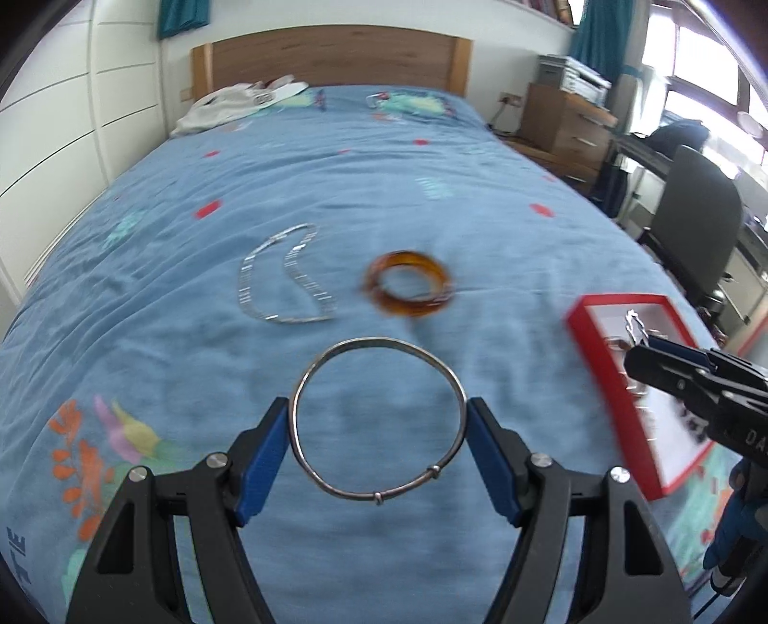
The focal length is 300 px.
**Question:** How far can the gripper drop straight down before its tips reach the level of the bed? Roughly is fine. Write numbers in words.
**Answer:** Six centimetres

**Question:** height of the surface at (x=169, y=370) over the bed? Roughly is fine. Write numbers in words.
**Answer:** Zero centimetres

